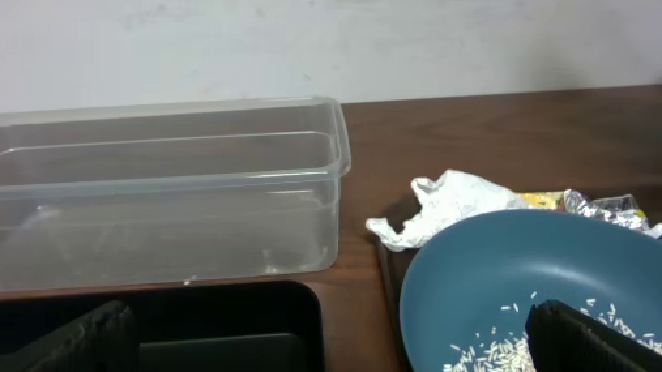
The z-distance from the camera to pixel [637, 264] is 28.2 cm.
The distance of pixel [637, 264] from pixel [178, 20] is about 55.1 cm.
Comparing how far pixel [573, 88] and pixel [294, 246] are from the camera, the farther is pixel [573, 88].
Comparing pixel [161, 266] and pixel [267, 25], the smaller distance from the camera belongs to pixel [161, 266].
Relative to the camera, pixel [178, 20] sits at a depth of 54.4 cm.
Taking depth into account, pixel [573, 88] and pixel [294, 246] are 54.0 cm apart.
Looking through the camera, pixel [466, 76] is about 61.2 cm away.
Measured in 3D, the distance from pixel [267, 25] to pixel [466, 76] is 29.3 cm.
